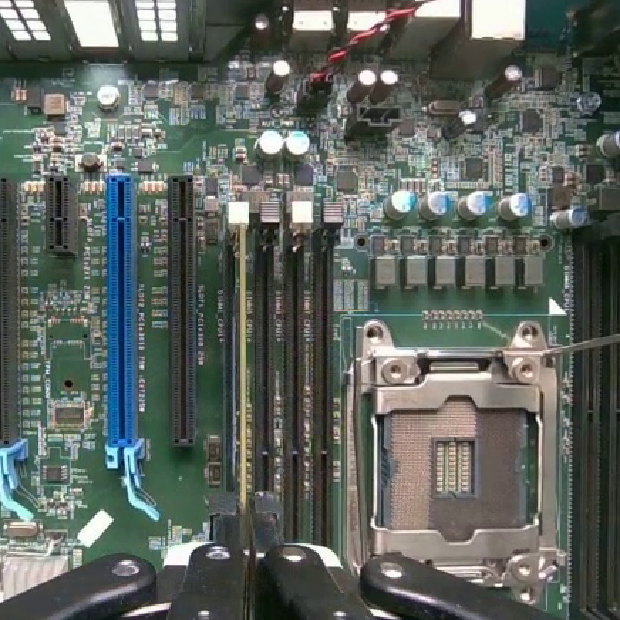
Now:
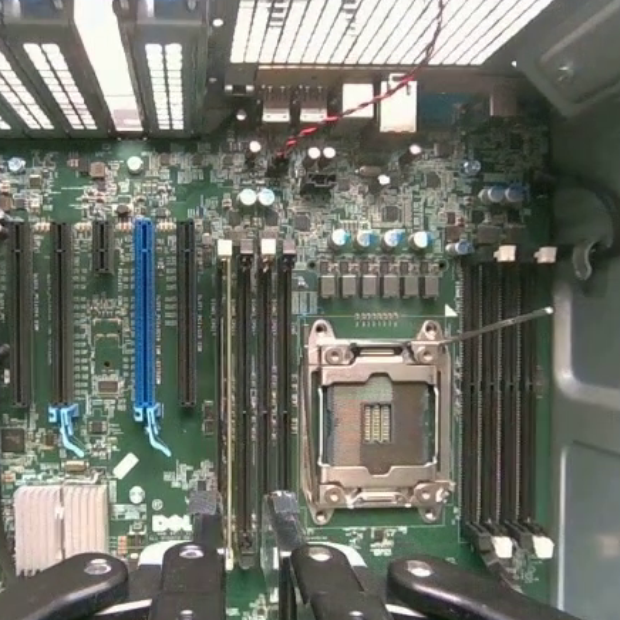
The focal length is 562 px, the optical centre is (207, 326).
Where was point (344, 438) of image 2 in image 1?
[408, 489]
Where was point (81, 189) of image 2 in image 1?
[32, 133]
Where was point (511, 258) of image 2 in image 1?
out of view
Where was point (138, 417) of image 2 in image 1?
[111, 462]
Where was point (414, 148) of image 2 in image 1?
[511, 72]
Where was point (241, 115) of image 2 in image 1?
[261, 23]
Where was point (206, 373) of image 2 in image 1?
[211, 396]
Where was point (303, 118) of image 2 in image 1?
[352, 26]
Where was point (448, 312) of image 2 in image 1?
[554, 309]
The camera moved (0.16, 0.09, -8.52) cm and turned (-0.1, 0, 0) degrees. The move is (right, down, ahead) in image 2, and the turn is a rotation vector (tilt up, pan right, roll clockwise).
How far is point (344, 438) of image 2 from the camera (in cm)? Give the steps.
Match in image 1: (408, 489)
Lens distortion: small
Corrected for the turn = (408, 489) rotated by (0.1, 0, 0) degrees = (408, 488)
Disparity in x = 408 - 344 = 64 px
Pixels from centre = 408 - 207 = 201 px
Depth = (focal length * move right - pixels from centre * move ahead) / disparity = (562 * 0.16 - 201 * (-8.52)) / 64 = (89.92 - (-1712.52)) / 64 = 1802.44 / 64 = 28.2 cm
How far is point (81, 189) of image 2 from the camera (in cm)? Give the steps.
Match in image 1: (32, 133)
Lens distortion: small
Corrected for the turn = (32, 133) rotated by (0.1, 0, 0) degrees = (32, 132)
Disparity in y = 132 - 189 = -57 px
Pixels from centre = 132 - 326 = -194 px
Depth = (focal length * move down - pixels from centre * move ahead) / disparity = (562 * 0.09 - (-194) * (-8.52)) / (-57) = (50.58 - 1652.88) / (-57) = -1602.3 / (-57) = 28.1 cm
